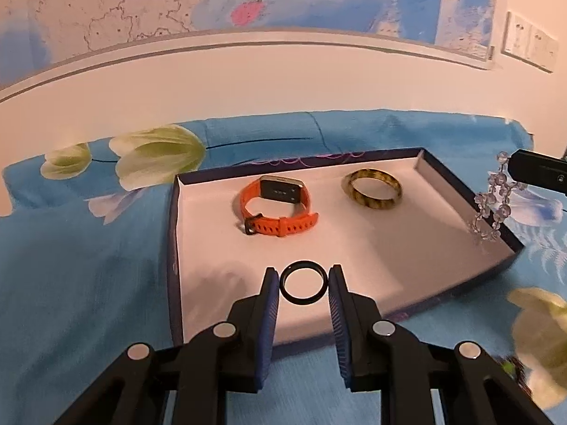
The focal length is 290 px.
Please work out how wide the orange watch at (269, 186) is. (Unit: mm) approx. 64 mm
Find the distance between the orange watch at (269, 186) and the camera. (Unit: mm) approx. 278 mm
